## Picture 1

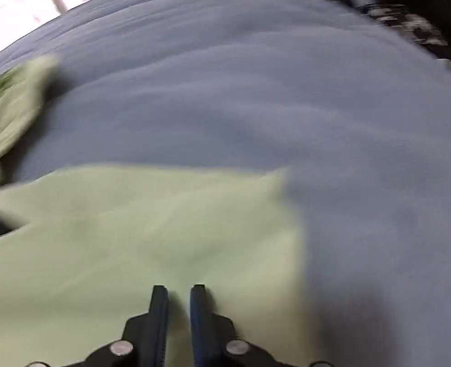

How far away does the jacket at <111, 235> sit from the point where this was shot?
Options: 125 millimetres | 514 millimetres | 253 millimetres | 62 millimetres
125 millimetres

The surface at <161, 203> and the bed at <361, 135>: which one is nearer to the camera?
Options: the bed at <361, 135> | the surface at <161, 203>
the surface at <161, 203>

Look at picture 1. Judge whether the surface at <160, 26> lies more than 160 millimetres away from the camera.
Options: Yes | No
Yes

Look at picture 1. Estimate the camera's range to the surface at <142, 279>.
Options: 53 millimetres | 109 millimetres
109 millimetres

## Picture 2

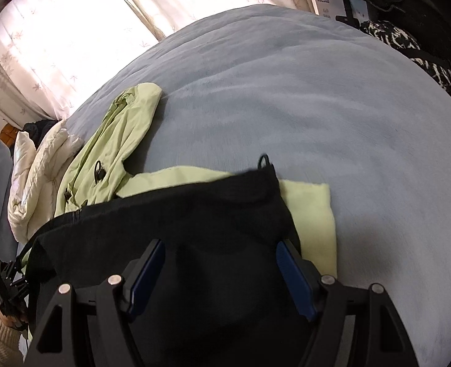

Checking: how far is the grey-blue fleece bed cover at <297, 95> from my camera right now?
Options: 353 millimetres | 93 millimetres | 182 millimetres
182 millimetres

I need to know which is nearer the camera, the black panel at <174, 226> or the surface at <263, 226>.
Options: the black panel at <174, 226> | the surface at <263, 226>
the surface at <263, 226>

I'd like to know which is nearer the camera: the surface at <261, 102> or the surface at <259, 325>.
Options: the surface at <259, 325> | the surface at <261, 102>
the surface at <259, 325>

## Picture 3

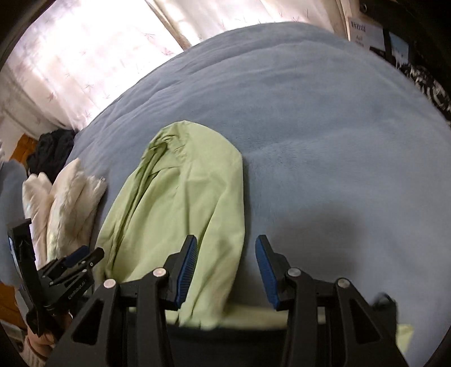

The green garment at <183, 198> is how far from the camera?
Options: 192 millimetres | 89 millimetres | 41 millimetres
192 millimetres

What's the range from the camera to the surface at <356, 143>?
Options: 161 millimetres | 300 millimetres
161 millimetres

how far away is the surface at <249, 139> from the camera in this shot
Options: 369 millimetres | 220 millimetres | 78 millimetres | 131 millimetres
220 millimetres

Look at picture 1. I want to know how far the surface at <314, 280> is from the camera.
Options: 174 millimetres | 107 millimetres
107 millimetres

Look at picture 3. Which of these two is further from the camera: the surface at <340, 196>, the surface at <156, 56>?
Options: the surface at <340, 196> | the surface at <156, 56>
the surface at <156, 56>

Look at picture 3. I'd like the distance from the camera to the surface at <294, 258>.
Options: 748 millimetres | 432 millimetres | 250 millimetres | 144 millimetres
144 millimetres

